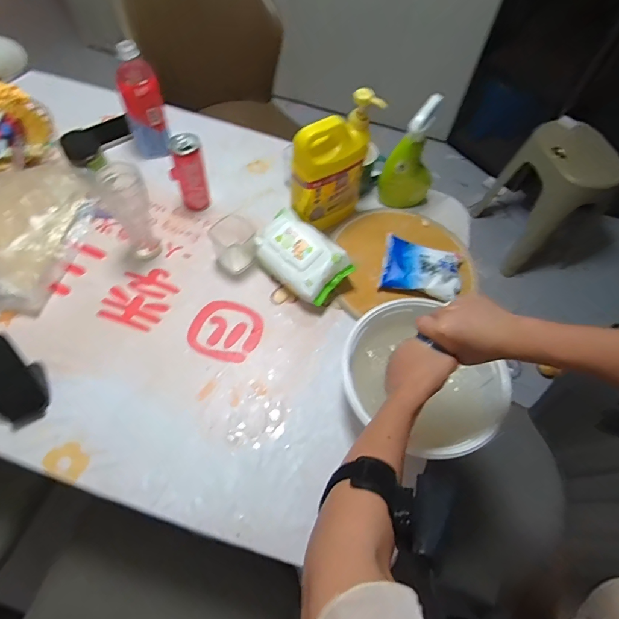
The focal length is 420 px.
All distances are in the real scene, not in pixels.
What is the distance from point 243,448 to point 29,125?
2.771 ft

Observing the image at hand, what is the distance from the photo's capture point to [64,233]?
0.795 m

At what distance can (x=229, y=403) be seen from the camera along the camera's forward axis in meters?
0.666

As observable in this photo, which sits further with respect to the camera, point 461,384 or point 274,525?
point 461,384

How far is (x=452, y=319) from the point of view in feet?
1.617

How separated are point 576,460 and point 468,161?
5.394 ft

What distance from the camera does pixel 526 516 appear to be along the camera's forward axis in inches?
35.60

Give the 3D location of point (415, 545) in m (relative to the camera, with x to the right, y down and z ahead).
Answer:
(0.079, 0.176, 0.315)

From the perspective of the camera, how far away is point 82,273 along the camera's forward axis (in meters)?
0.767

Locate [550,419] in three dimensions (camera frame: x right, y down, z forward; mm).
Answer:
(547, 251, 958)

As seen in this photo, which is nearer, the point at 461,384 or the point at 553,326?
the point at 553,326

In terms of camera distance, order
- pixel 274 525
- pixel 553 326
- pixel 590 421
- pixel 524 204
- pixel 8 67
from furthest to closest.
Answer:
pixel 524 204 → pixel 8 67 → pixel 590 421 → pixel 274 525 → pixel 553 326

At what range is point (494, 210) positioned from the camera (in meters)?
1.963

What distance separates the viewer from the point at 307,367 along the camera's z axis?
709mm

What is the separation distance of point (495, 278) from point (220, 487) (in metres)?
1.897

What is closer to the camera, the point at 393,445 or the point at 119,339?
the point at 393,445

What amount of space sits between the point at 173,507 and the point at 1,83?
1.049 metres

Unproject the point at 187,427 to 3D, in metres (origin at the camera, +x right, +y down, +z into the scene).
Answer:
(-0.188, 0.181, 0.645)

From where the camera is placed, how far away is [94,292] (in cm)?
75.3

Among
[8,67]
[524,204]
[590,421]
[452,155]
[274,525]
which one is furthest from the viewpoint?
[452,155]

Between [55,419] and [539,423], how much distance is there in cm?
99.3

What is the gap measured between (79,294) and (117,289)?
0.216 feet

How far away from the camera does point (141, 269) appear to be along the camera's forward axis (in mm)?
784
